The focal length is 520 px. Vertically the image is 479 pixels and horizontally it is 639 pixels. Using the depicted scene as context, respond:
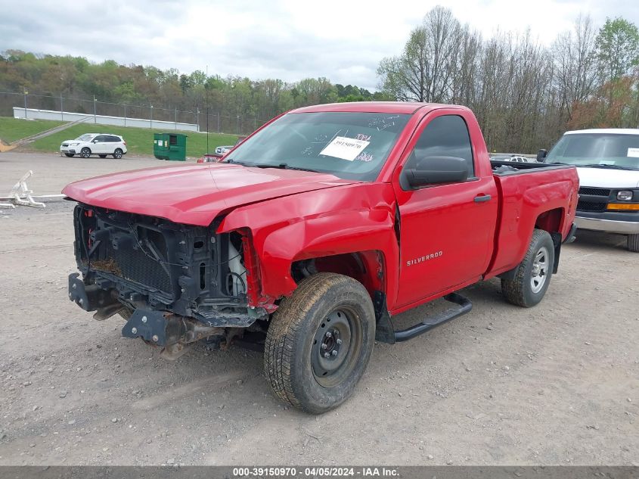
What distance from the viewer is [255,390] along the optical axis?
12.3ft

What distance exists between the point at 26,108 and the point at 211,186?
182ft

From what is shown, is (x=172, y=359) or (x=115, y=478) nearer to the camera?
(x=115, y=478)

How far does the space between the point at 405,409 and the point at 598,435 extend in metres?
1.23

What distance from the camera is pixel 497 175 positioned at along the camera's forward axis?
488 cm

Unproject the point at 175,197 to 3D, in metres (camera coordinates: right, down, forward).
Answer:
(-0.83, -0.24, 2.99)

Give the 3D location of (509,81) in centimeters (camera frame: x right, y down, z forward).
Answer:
(1583, -1318, 4359)

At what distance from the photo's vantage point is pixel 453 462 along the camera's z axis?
301 cm

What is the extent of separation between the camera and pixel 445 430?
11.0 feet

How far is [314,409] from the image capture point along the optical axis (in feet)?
11.0

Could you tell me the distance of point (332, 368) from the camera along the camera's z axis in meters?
3.52

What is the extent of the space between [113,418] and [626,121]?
45388 mm

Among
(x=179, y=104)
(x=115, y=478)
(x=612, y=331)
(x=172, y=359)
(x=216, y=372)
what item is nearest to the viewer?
(x=115, y=478)

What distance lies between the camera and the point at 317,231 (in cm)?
310

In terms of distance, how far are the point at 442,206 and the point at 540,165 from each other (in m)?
3.33

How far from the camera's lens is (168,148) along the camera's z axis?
3569 cm

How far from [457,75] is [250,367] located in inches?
1830

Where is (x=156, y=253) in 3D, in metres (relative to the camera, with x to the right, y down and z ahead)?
(-0.98, 0.08, 3.14)

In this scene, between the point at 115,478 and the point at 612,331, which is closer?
the point at 115,478

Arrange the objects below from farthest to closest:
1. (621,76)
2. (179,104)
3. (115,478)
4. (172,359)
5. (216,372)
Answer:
1. (179,104)
2. (621,76)
3. (216,372)
4. (172,359)
5. (115,478)

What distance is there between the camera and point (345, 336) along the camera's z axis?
3605 mm

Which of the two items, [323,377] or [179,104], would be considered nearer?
[323,377]

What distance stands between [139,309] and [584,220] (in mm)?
8191
